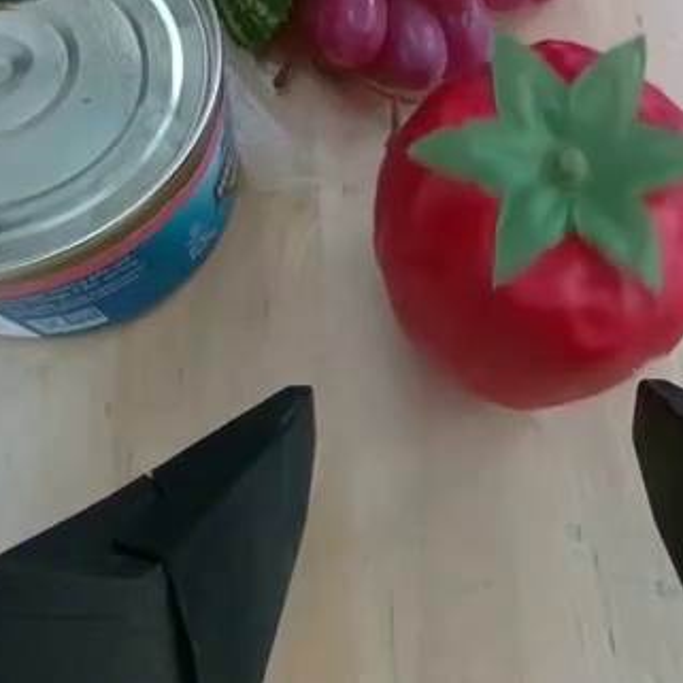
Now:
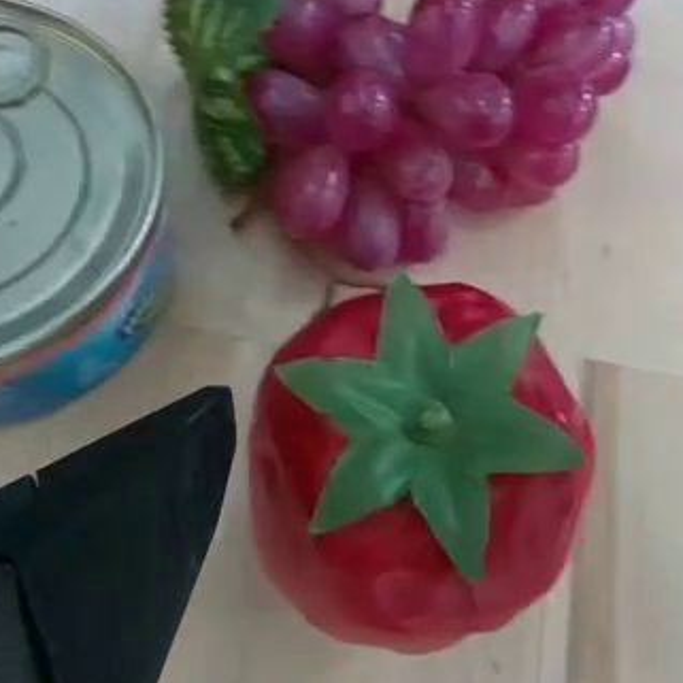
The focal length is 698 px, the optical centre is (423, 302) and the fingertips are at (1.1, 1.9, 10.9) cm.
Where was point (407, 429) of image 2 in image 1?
[549, 176]
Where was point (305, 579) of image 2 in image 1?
[485, 339]
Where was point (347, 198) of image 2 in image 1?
[388, 14]
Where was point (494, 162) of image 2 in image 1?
out of view
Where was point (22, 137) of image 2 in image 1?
[63, 20]
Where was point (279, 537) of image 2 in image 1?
[448, 309]
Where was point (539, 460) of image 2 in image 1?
out of view
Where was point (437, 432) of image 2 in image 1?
[576, 174]
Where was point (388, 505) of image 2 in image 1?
[557, 244]
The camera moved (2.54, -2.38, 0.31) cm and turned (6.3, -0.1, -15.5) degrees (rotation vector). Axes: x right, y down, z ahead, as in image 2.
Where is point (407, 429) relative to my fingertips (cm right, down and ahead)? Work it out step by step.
Same point in image 1: (549, 176)
Lens distortion: small
Corrected for the turn = (549, 176) rotated by (-6.3, 0.1, 15.5) degrees = (567, 291)
Disparity in x = 567 - 407 = 160 px
Pixels from centre = 567 - 423 = 144 px
Depth = (focal length · move right - pixels from centre · move ahead) / disparity = (698 · 2.54 - 144 · 0.31) / 160 = (1772.92 - 44.64) / 160 = 1728.28 / 160 = 10.8 cm
Right of the camera = (x - centre x) · depth / focal length = (407 - 423) · 10.8 / 698 = -0.2 cm
Down from the camera = (y - centre y) · depth / focal length = (429 - 302) · 10.8 / 698 = 2.0 cm
Offset = (right, down, depth) - fingertips = (-0.2, 2.0, 10.8) - (1.1, 1.9, 10.9) = (-1.3, 0.1, -0.1) cm
Would the fingertips close on that exact spot? yes
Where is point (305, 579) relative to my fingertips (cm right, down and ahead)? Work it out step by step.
Same point in image 1: (485, 339)
Lens distortion: small
Corrected for the turn = (485, 339) rotated by (-6.3, 0.1, 15.5) degrees = (464, 431)
Disparity in x = 464 - 305 = 159 px
Pixels from centre = 464 - 423 = 41 px
Depth = (focal length · move right - pixels from centre · move ahead) / disparity = (698 · 2.54 - 41 · 0.31) / 159 = (1772.92 - 12.71) / 159 = 1760.21 / 159 = 11.1 cm
Right of the camera = (x - centre x) · depth / focal length = (305 - 423) · 11.1 / 698 = -1.9 cm
Down from the camera = (y - centre y) · depth / focal length = (579 - 302) · 11.1 / 698 = 4.4 cm
Offset = (right, down, depth) - fingertips = (-1.9, 4.4, 11.1) - (1.1, 1.9, 10.9) = (-3.0, 2.5, 0.2) cm
Would the fingertips close on that exact spot? no
